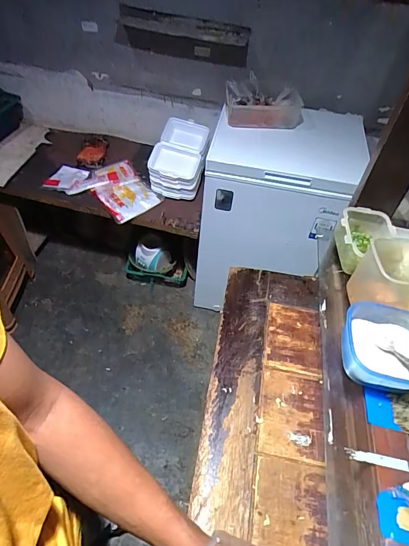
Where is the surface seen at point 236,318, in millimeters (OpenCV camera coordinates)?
(67, 94, 756)

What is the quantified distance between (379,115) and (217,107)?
0.665 meters

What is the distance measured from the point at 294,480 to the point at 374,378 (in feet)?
0.686

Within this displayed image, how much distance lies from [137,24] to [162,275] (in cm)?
103.1

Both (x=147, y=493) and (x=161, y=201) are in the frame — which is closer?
(x=147, y=493)

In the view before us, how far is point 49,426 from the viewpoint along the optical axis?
39.9cm

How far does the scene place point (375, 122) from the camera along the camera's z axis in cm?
150.4

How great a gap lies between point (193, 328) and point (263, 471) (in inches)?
47.61

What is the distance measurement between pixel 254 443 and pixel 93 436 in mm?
291

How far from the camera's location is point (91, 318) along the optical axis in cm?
173.5

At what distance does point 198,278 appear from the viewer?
168.0 cm

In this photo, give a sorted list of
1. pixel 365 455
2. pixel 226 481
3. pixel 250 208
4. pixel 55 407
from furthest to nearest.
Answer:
pixel 250 208, pixel 226 481, pixel 365 455, pixel 55 407

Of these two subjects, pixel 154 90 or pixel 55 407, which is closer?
pixel 55 407

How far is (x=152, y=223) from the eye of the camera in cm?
151.0

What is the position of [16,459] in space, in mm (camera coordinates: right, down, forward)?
(-171, 169, 331)

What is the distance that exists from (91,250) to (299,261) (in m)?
1.102

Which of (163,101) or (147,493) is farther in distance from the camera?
(163,101)

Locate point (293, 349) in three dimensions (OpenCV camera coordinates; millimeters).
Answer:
(175, 150, 711)

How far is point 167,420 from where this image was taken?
1.469 metres

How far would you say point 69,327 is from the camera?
5.617 ft

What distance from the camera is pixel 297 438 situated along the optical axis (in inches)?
23.68

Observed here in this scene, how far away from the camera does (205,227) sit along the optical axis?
4.768ft

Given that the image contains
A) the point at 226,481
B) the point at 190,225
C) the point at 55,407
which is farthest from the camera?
the point at 190,225
